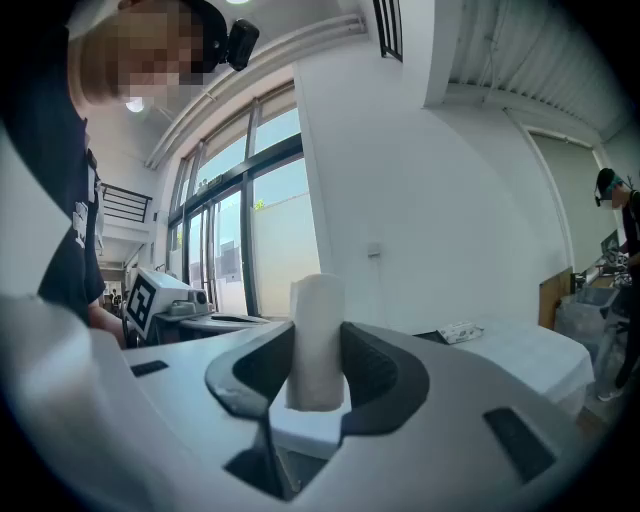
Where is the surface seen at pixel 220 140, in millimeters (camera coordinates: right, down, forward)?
(-2042, -2312, 2358)

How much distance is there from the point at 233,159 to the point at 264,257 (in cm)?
180.5

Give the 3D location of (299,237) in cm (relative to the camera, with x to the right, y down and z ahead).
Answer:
(-20.1, -15.0, 149.9)

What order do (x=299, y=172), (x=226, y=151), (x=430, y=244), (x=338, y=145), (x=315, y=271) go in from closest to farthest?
(x=430, y=244), (x=338, y=145), (x=315, y=271), (x=299, y=172), (x=226, y=151)

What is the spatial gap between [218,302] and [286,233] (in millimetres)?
1441

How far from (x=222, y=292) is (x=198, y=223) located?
1.320 meters

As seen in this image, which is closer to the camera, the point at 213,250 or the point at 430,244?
the point at 430,244

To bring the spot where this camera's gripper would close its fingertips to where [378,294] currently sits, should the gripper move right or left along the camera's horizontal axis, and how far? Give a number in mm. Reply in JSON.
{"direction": "right", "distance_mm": 384}

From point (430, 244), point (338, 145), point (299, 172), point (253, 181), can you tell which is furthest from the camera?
point (253, 181)

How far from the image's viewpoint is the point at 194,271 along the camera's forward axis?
6.844ft

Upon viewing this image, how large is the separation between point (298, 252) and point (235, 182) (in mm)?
1443

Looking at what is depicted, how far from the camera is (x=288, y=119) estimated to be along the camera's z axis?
174.0 centimetres

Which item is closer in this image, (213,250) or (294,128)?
(294,128)

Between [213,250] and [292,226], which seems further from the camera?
[213,250]

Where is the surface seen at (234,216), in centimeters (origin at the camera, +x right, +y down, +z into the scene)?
(-115.1, -48.7, 186.2)

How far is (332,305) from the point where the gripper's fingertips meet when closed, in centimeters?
2.2

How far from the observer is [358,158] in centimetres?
102.2

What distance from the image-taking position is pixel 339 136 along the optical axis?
109.2 cm

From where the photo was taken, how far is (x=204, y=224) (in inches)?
81.15

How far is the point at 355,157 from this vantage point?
1.031m

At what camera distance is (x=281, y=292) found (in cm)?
152.8

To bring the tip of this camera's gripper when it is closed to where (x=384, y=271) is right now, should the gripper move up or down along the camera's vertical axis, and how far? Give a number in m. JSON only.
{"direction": "down", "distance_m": 0.068}

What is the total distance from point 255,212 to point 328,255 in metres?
1.226

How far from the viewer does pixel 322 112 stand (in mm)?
1183

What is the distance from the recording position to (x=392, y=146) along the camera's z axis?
941 millimetres

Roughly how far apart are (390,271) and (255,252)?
1.433m

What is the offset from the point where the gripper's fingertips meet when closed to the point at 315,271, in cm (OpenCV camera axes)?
(-3.1, 12.7, 130.7)
